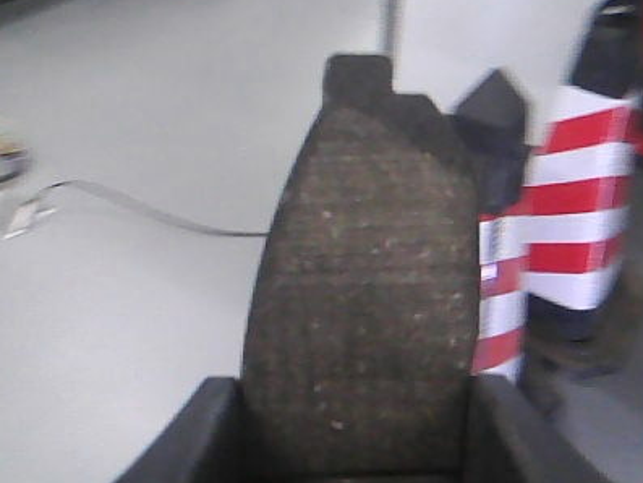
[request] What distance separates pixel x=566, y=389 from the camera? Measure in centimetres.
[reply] 144.5 cm
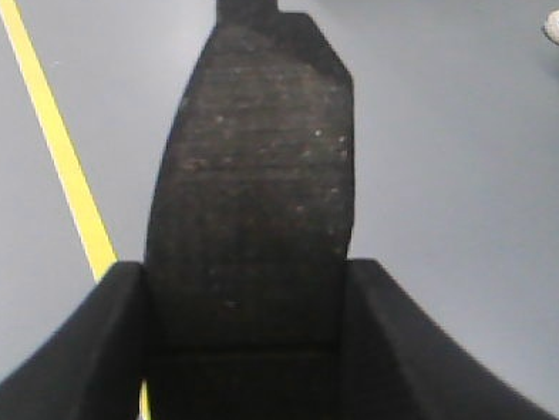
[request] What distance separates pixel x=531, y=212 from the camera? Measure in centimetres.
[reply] 164.1 cm
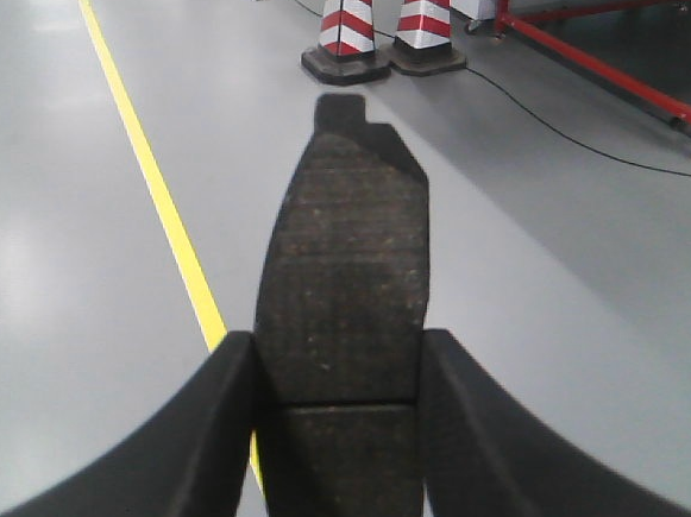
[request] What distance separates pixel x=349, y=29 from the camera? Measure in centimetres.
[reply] 247.5 cm
